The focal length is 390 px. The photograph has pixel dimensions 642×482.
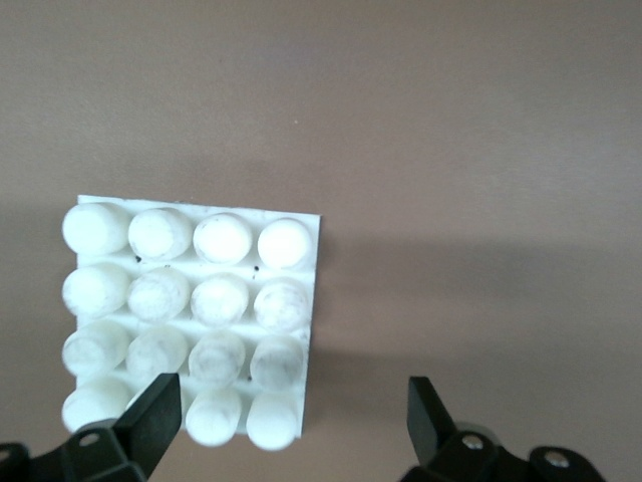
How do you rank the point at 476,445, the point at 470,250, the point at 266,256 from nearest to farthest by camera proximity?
the point at 476,445 < the point at 266,256 < the point at 470,250

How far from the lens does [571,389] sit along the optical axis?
0.225 meters

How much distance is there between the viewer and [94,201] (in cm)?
20.4

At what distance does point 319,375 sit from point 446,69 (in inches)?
7.10

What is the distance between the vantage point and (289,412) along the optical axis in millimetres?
206

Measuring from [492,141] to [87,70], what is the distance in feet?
0.706

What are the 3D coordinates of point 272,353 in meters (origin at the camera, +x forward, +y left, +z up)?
(0.198, 0.026, -0.057)

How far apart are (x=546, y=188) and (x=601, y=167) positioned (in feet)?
0.104

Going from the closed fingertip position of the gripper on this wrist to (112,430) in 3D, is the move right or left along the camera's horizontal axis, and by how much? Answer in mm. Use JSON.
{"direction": "left", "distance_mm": 51}

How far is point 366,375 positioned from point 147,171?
16.5 centimetres

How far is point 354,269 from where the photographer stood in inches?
8.46

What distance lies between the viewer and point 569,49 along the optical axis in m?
0.201

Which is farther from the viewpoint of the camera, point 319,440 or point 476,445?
point 319,440

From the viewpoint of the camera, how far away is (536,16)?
0.652 ft

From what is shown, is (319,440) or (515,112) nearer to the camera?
(515,112)

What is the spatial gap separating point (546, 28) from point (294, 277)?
0.185 meters

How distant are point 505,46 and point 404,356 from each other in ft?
0.575

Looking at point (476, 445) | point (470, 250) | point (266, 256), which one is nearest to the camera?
point (476, 445)

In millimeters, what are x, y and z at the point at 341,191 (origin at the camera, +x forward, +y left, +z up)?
(209, -10, 28)

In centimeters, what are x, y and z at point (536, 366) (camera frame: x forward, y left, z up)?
(22.3, -12.3, -7.1)

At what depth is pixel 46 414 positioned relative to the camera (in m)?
0.224

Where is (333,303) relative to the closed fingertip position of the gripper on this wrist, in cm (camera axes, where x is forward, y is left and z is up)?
(5.4, -1.6, 2.6)

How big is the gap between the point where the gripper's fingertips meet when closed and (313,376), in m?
0.062

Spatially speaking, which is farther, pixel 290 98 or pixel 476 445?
pixel 290 98

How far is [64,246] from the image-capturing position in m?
0.211

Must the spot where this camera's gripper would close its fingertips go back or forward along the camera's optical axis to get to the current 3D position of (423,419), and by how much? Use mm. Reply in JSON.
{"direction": "back", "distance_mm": 40}

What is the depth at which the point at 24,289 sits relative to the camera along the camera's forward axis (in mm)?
214
